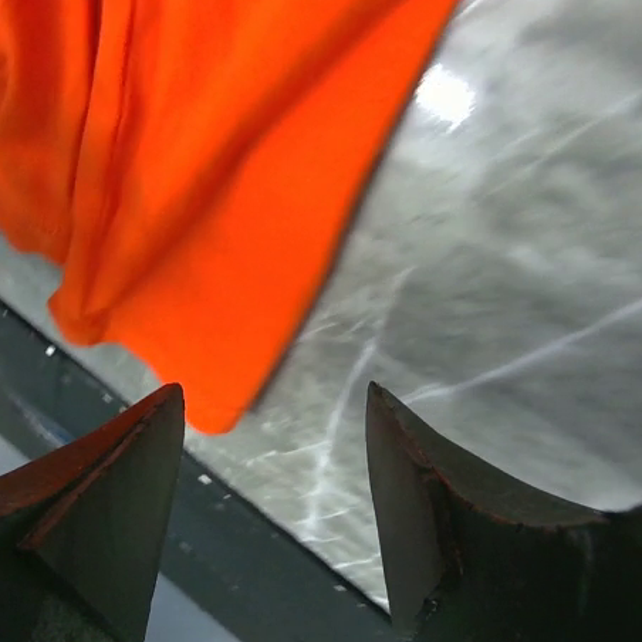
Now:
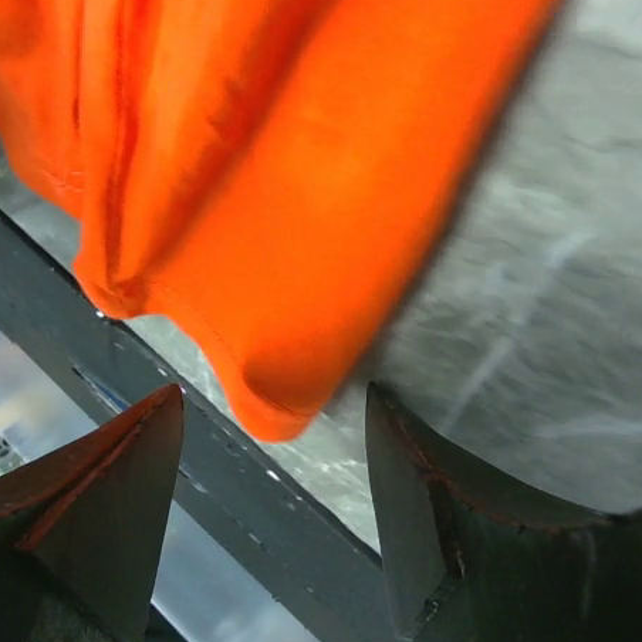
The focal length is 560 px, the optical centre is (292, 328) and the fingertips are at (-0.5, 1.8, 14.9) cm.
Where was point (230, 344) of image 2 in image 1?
[180, 358]
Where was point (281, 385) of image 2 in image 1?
[221, 385]
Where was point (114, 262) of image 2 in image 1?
[88, 297]
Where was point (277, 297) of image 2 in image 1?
[219, 319]
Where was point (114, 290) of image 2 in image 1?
[83, 321]
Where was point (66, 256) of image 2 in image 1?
[32, 298]
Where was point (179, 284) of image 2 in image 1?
[139, 314]
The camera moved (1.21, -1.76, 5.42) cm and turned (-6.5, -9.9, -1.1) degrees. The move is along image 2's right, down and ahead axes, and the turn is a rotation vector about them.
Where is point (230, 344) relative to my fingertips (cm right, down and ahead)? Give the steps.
Match in image 1: (180, 358)
Lens distortion: small
Without the rotation = (180, 358) rotated by (6.5, 9.9, 1.1) degrees = (278, 293)
Parallax in y = 293 - 344 = -51 px
Pixels from centre = 293 - 328 = -35 px
Depth = (focal length * move down - pixels from centre * move ahead) / parallax = (560 * (-1.76) - (-35) * 5.42) / (-51) = (-985.6 - (-189.7)) / (-51) = -795.9 / (-51) = 15.6 cm
Right of the camera = (x - centre x) * depth / focal length = (230 - 292) * 15.6 / 560 = -1.7 cm
Down from the camera = (y - centre y) * depth / focal length = (344 - 328) * 15.6 / 560 = 0.4 cm
Offset = (right, down, depth) - fingertips = (-1.7, 0.4, 15.6) - (-0.5, 1.8, 14.9) = (-1.2, -1.4, 0.7) cm
Is that point where the fingertips would close? maybe
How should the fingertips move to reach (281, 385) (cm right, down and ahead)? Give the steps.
Match in image 1: (221, 385)
Lens distortion: small
Without the rotation = (221, 385) rotated by (6.5, 9.9, 1.1) degrees = (318, 321)
Parallax in y = 321 - 385 = -64 px
Pixels from centre = 321 - 328 = -7 px
Depth = (focal length * move down - pixels from centre * move ahead) / parallax = (560 * (-1.76) - (-7) * 5.42) / (-64) = (-985.6 - (-37.94)) / (-64) = -947.66 / (-64) = 14.8 cm
Right of the camera = (x - centre x) * depth / focal length = (281 - 292) * 14.8 / 560 = -0.3 cm
Down from the camera = (y - centre y) * depth / focal length = (385 - 328) * 14.8 / 560 = 1.5 cm
Offset = (right, down, depth) - fingertips = (-0.3, 1.5, 14.8) - (-0.5, 1.8, 14.9) = (0.2, -0.3, -0.1) cm
Is that point where the fingertips would close? yes
